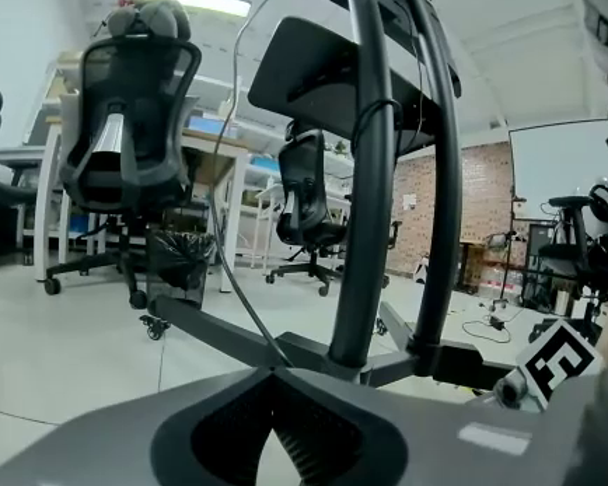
Looking through the camera, the spot at pixel column 433, row 135 is about 41 centimeters away.
The scene depth at the spot at pixel column 374, row 297 is 24 centimeters.
As far as I can tell, the spot at pixel column 419, row 160 is 392 centimeters from the camera.
The depth of the spot at pixel column 367, row 133 is 25 centimeters.
The depth of the spot at pixel column 282, row 343 is 27 centimeters.
Between the spot at pixel column 130, row 362 and the spot at pixel column 91, row 299, the one closer to the camera is the spot at pixel column 130, row 362.
